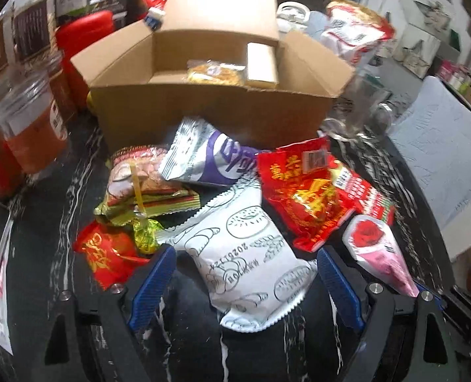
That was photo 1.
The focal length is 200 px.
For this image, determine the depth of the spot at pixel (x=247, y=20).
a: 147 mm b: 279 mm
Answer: b
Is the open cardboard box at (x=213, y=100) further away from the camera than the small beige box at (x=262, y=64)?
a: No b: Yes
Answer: a
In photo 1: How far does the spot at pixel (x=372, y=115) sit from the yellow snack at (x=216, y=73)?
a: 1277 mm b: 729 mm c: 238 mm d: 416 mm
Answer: c
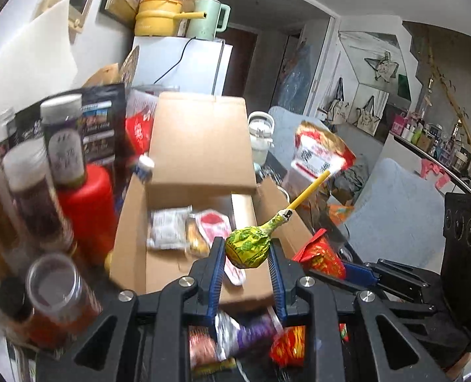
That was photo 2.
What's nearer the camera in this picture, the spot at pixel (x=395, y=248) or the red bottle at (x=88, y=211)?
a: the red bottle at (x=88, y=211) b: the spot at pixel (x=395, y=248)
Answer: a
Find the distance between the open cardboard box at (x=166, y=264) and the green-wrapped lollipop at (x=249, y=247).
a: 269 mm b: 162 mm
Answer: a
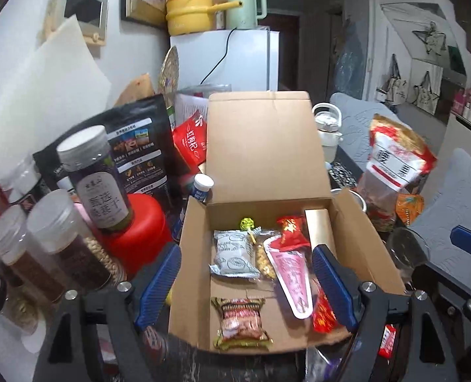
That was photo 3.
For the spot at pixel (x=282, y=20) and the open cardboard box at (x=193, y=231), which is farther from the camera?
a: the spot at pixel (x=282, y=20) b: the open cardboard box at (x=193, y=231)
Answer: a
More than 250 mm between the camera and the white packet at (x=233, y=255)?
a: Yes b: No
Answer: a
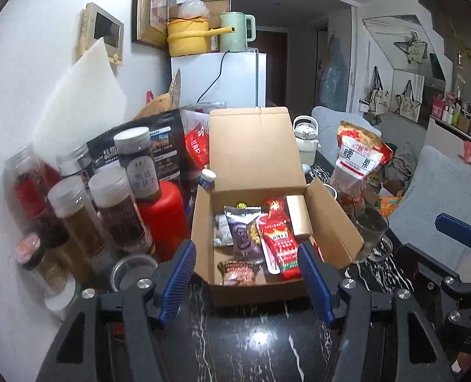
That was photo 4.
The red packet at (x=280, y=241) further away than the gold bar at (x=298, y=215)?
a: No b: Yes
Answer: a
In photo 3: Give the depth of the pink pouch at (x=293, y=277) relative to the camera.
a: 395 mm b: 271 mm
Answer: b
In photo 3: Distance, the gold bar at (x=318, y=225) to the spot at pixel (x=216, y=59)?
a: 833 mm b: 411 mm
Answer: a
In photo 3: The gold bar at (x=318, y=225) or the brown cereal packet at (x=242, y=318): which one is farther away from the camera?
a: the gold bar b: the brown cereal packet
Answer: a
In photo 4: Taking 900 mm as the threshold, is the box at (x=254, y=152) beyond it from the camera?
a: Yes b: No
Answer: b
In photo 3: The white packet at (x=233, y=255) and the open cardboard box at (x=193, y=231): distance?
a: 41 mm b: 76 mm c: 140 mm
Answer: b
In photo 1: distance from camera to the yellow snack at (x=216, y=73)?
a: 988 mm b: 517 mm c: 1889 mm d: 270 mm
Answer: d
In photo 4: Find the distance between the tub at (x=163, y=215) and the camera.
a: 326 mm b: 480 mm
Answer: a
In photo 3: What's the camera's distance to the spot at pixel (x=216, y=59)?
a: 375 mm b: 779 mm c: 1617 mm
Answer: b
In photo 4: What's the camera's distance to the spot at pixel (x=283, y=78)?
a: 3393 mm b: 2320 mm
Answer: a
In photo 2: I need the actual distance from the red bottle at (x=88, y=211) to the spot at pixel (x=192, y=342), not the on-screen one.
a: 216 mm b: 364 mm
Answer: a
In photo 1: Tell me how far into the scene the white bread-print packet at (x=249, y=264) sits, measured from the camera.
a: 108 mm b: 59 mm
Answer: a
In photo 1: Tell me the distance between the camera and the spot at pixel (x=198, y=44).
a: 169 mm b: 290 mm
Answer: b
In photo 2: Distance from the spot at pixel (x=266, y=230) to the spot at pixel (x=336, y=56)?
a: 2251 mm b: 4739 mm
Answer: a
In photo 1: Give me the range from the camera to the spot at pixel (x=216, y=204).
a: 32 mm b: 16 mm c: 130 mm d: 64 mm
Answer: c
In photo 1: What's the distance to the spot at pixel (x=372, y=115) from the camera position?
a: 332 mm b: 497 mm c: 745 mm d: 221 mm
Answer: d
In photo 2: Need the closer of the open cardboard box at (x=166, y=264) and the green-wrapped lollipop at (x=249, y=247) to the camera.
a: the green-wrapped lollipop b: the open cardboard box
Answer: a
